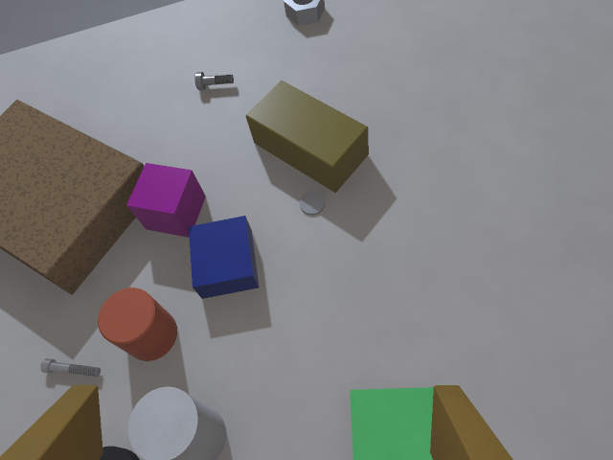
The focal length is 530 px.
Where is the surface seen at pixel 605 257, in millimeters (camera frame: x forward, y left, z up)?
(351, -200, -18)

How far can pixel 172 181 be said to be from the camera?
1.223ft

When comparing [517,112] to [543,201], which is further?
[517,112]

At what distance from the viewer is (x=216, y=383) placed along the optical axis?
34.0 cm

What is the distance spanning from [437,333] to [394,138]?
15.9 centimetres

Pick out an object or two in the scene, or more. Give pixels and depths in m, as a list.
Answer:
- cylinder [175,427]: 0.270 m
- cube [167,199]: 0.366 m
- tile [392,424]: 0.313 m
- bolt [68,368]: 0.348 m
- block [222,257]: 0.357 m
- box [60,195]: 0.377 m

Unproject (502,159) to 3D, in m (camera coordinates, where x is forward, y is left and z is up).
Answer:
(0.395, -0.147, 0.053)

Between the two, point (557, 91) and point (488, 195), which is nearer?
point (488, 195)

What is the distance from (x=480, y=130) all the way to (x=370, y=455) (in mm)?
252

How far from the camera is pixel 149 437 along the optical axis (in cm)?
27.0

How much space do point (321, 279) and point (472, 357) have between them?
0.111 m

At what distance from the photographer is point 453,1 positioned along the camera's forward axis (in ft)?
1.566

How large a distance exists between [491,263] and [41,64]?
439 mm

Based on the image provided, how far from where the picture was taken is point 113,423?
335 mm

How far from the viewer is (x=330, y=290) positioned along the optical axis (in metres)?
0.361

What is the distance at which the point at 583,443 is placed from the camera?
0.990ft

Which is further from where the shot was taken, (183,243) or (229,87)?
(229,87)

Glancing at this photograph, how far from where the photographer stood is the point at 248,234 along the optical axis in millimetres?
367
